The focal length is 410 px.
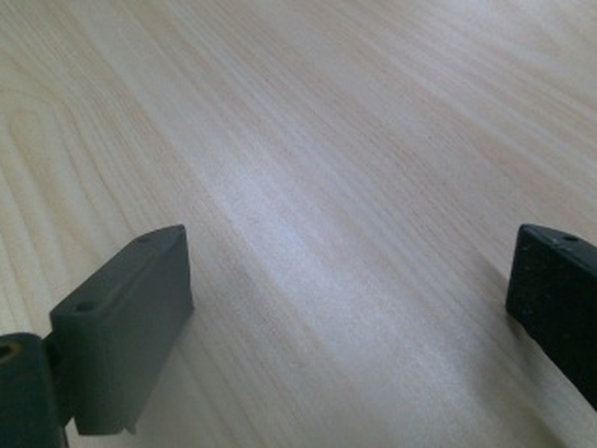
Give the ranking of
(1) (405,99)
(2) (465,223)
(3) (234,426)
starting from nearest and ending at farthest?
(3) (234,426) → (2) (465,223) → (1) (405,99)

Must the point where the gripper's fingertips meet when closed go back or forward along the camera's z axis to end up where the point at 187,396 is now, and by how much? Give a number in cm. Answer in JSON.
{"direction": "back", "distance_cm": 1.8}

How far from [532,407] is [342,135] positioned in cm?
8.9

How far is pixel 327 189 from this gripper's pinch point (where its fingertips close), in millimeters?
19

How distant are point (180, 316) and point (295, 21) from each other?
121mm

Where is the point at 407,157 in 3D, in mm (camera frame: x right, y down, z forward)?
(34, -20, 124)

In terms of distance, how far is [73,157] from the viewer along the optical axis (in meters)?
0.129

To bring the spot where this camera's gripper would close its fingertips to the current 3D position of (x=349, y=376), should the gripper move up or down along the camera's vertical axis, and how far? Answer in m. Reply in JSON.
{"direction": "down", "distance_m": 0.029}

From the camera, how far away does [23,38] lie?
159mm

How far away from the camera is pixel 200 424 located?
9.1 centimetres

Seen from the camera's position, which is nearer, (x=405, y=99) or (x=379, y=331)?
(x=379, y=331)

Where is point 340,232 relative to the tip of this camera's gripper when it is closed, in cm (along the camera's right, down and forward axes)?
(-0.1, -0.4, 0.1)

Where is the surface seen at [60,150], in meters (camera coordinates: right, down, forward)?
(-0.075, -0.023, 0.131)

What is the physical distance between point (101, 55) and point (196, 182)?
0.237ft

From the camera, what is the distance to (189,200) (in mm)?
120

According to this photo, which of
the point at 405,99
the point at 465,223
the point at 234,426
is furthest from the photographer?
the point at 405,99

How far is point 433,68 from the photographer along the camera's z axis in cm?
14.2

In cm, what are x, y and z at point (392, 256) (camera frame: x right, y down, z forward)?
(2.5, 0.9, 10.8)

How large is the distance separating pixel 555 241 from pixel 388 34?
0.354 ft

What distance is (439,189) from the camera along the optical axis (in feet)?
0.386

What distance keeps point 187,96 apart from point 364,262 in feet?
0.276

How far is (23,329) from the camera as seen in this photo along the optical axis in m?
0.104

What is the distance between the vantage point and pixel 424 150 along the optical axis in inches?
4.92

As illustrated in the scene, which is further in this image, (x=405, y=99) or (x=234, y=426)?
(x=405, y=99)

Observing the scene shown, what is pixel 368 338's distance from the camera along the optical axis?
3.87 inches

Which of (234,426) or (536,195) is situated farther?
(536,195)

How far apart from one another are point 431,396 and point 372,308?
24 millimetres
